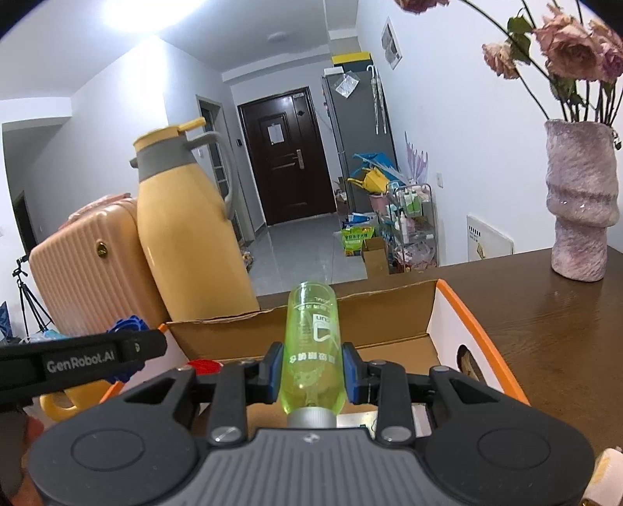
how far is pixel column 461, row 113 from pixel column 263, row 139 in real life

~3.829 meters

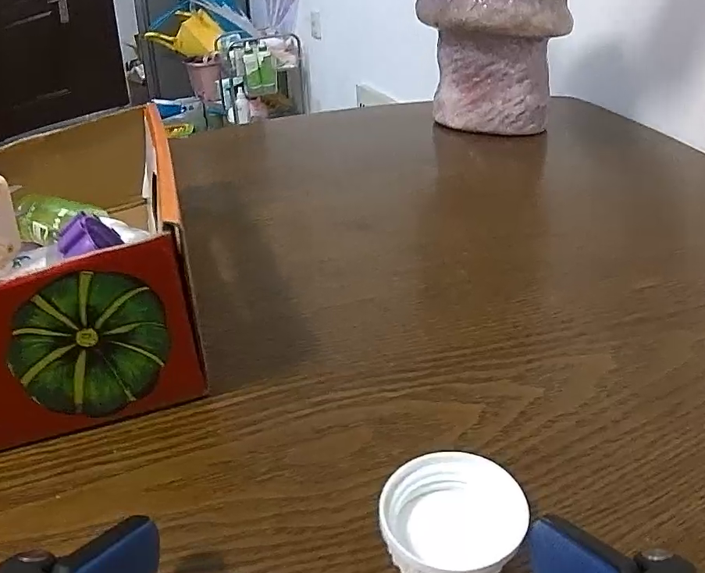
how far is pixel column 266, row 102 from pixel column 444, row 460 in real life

~1.947 meters

